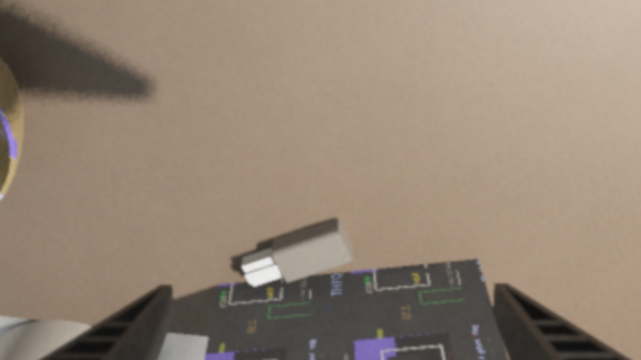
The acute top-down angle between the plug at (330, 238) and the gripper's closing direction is 21°.
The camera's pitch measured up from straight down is 32°.
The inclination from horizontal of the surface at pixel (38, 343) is 87°.
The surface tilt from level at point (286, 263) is 2°.
